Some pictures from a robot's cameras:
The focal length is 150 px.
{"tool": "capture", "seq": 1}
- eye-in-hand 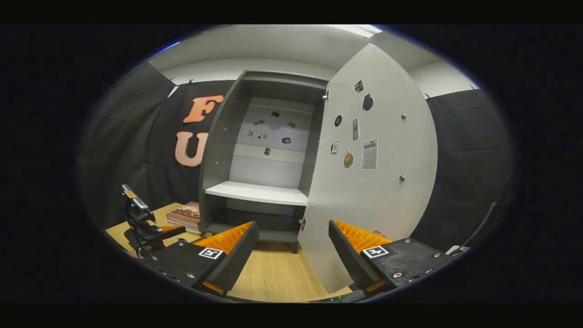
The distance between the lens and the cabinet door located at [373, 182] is 0.189 metres.
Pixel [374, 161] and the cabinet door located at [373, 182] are 0.037 metres apart.
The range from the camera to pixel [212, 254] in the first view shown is 0.065 metres.
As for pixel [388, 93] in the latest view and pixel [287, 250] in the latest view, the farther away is pixel [287, 250] in the latest view.
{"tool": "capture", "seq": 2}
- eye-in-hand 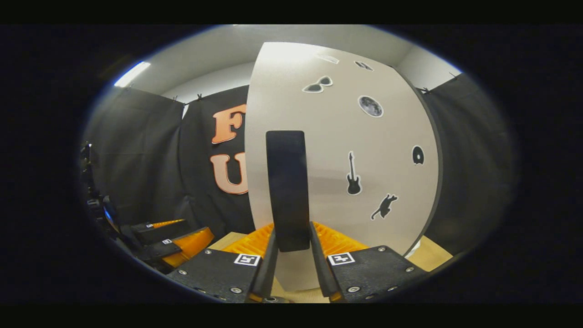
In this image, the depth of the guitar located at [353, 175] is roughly 0.171 metres.
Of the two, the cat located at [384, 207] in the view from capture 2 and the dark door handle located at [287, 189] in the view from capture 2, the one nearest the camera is the dark door handle.
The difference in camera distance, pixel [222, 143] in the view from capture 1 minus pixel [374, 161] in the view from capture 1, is 0.368 metres.
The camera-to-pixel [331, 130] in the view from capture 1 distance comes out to 0.403 metres.
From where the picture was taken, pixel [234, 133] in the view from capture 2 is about 0.850 metres away.
